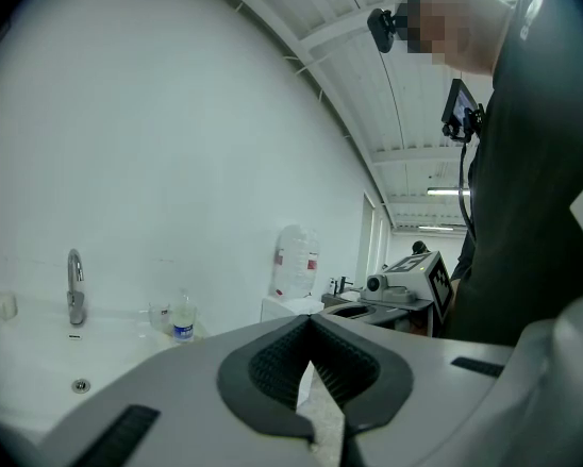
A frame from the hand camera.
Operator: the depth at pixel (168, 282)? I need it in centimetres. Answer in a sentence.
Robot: From the lens, pixel (168, 282) is about 61 cm away.
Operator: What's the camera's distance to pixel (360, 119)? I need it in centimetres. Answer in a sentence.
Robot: Along the camera's viewing axis, pixel (360, 119) is 184 cm out.
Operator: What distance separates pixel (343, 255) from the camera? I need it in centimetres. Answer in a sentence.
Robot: Along the camera's viewing axis, pixel (343, 255) is 205 cm out.
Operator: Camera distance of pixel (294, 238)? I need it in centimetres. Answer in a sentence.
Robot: The distance between the lens and pixel (294, 238) is 103 cm.
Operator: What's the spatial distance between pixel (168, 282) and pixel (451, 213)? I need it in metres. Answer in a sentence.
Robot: The segment joining pixel (168, 282) and pixel (451, 213) has a length of 5.75 m.
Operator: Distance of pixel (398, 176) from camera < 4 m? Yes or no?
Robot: Yes.
